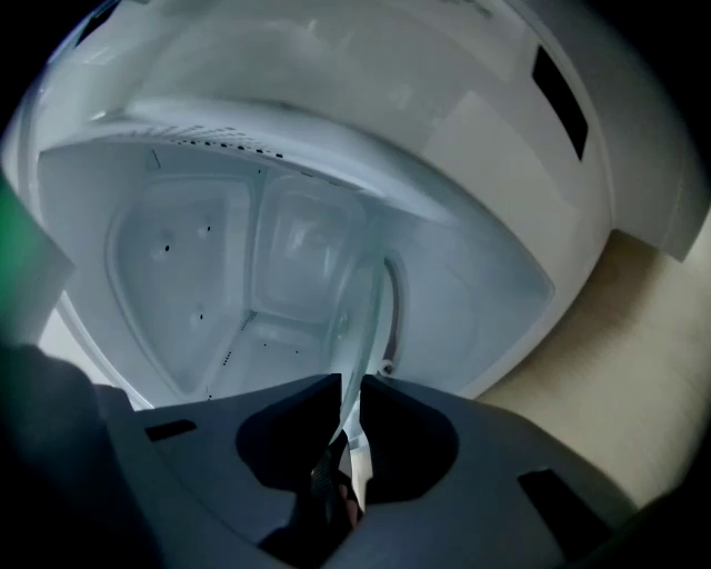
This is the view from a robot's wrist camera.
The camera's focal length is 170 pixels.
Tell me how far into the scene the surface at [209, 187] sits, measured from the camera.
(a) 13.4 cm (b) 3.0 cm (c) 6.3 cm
a

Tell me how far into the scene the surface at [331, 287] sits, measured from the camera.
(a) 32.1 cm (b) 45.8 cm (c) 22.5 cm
a

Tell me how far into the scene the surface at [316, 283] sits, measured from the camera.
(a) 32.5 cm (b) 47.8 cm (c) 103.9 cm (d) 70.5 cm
a

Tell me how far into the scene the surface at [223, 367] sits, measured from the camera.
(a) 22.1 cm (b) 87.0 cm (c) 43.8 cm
a

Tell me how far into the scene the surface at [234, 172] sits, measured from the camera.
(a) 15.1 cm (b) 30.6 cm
a

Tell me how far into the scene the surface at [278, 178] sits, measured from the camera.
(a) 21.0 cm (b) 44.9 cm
a

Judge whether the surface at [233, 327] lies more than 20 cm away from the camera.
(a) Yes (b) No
a

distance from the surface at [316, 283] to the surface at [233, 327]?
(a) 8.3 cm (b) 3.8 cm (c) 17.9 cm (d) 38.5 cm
c

